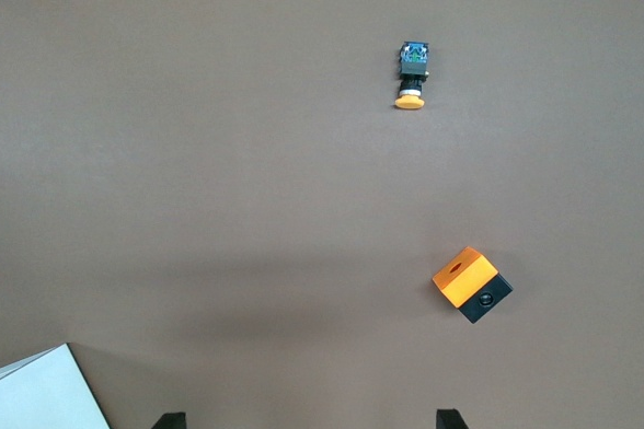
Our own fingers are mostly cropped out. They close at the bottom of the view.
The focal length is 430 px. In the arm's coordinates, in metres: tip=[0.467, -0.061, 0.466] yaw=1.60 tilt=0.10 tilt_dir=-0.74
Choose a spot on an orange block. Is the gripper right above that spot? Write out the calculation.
Orange block: pixel (470, 270)
Where the gripper would land: (351, 245)
Error right in the image ≈ 0.158 m
Error up in the image ≈ -0.024 m
Image right, in the arm's axes = (cos(yaw), sin(yaw)) = (cos(1.60), sin(1.60)) = (-0.029, 1.000)
Image up, in the arm's axes = (-sin(yaw), cos(yaw)) = (-1.000, -0.029)
Move = error right × image right + error up × image up = 0.158 × (-0.029, 1.000) + (-0.024) × (-1.000, -0.029) = (0.019, 0.159) m
Goal = tip + move = (0.467, -0.061) + (0.019, 0.159) = (0.486, 0.098) m
Length of the move = √(0.019² + 0.159²) = 0.160 m
Lined up (within 0.02 m)? 0.160 ≥ 0.02, so no
